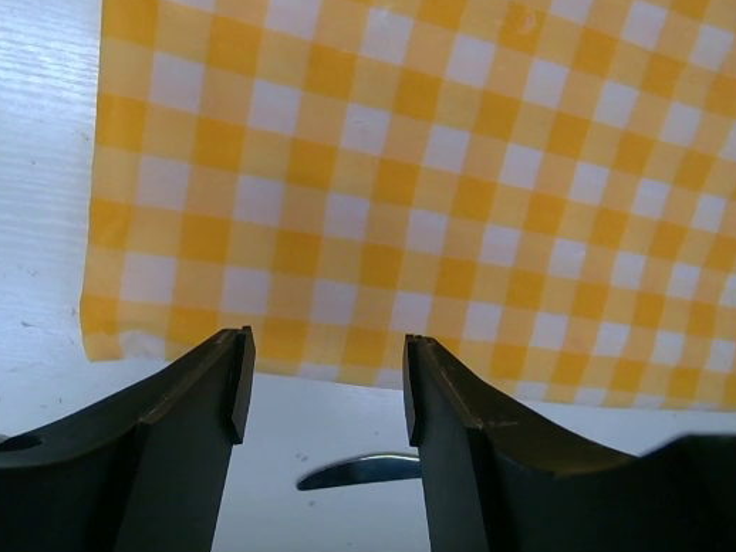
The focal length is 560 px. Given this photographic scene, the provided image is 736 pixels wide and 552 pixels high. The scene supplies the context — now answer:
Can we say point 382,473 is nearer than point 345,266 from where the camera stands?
No

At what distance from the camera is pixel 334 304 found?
0.333m

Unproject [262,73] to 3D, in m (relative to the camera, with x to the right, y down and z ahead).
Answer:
(-0.056, -0.107, 0.293)

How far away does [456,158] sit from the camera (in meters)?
0.338

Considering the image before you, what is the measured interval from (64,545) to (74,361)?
0.291 metres

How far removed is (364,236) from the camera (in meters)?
0.332

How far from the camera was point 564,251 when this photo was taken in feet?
1.234

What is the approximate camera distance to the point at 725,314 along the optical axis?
1.407ft

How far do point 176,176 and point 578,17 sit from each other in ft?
0.813

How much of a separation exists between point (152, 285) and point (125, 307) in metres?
0.018

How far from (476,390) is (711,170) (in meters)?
0.371

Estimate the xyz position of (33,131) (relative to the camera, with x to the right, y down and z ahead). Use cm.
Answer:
(-17.0, -7.4, 27.6)

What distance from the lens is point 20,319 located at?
0.986 ft

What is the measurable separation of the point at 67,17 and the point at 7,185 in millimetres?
90

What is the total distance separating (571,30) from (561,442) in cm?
31.8

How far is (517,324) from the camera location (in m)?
0.377

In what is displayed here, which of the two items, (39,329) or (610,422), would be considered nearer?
(39,329)

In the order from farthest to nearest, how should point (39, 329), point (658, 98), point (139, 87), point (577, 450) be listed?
1. point (658, 98)
2. point (39, 329)
3. point (139, 87)
4. point (577, 450)

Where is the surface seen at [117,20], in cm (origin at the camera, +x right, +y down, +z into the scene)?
(-12.1, -12.3, 26.3)

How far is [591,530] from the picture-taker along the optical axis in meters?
0.047

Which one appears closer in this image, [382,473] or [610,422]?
[382,473]

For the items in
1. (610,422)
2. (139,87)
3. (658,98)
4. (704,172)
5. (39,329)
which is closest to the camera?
(139,87)

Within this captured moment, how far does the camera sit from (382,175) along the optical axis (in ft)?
1.076
